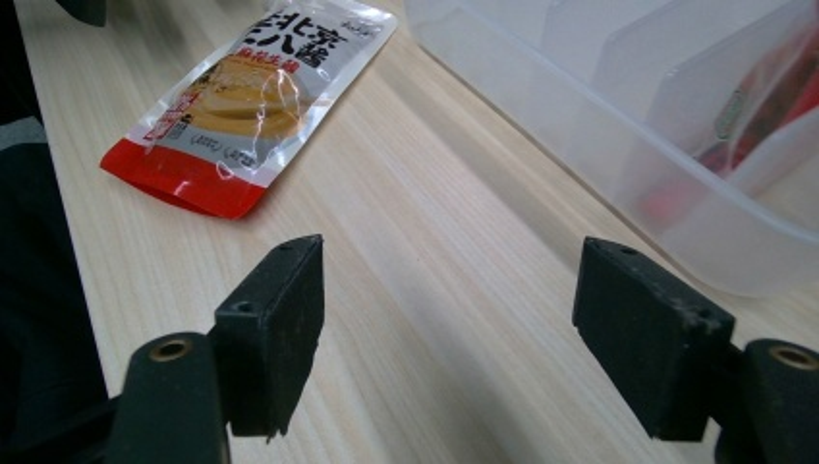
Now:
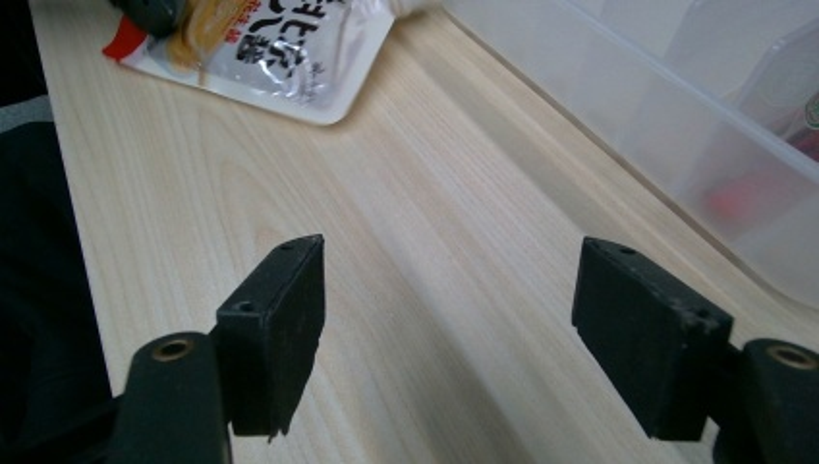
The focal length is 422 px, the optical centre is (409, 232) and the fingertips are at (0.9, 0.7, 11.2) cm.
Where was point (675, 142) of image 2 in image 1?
[606, 153]
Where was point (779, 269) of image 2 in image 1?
[697, 261]
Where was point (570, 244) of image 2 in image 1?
[525, 246]
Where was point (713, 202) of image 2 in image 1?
[645, 205]
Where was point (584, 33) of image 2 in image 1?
[527, 62]
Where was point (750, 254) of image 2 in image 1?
[674, 249]
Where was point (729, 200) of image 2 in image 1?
[656, 203]
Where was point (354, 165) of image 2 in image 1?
[332, 179]
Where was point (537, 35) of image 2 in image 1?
[491, 62]
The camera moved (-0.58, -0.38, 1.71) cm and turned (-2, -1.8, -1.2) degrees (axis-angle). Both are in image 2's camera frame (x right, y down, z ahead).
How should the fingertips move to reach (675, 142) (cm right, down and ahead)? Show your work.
Same point in image 1: (606, 153)
Lens distortion: small
Corrected for the turn = (606, 153) rotated by (2, 1.8, 1.2) degrees = (626, 141)
Shift in x = 626 - 675 = -49 px
Pixels from centre = 626 - 409 = 217 px
Depth = (focal length * move right - pixels from centre * move ahead) / shift = (422 * (-0.58) - 217 * 1.71) / (-49) = (-244.76 - 371.07) / (-49) = -615.83 / (-49) = 12.6 cm
Right of the camera = (x - centre x) * depth / focal length = (675 - 409) * 12.6 / 422 = 7.9 cm
Down from the camera = (y - centre y) * depth / focal length = (142 - 232) * 12.6 / 422 = -2.7 cm
Offset = (right, down, depth) - fingertips = (7.9, -2.7, 12.6) - (0.9, 0.7, 11.2) = (7.0, -3.4, 1.4) cm
If I closed now, would that point be between the fingertips? no
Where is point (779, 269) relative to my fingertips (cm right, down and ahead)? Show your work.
Same point in image 1: (697, 261)
Lens distortion: small
Corrected for the turn = (697, 261) rotated by (2, 1.8, 1.2) degrees = (716, 253)
Shift in x = 716 - 779 = -63 px
Pixels from centre = 716 - 409 = 307 px
Depth = (focal length * move right - pixels from centre * move ahead) / shift = (422 * (-0.58) - 307 * 1.71) / (-63) = (-244.76 - 524.97) / (-63) = -769.73 / (-63) = 12.2 cm
Right of the camera = (x - centre x) * depth / focal length = (779 - 409) * 12.2 / 422 = 10.7 cm
Down from the camera = (y - centre y) * depth / focal length = (269 - 232) * 12.2 / 422 = 1.1 cm
Offset = (right, down, depth) - fingertips = (10.7, 1.1, 12.2) - (0.9, 0.7, 11.2) = (9.8, 0.4, 1.0) cm
If I closed now, would that point be between the fingertips? no
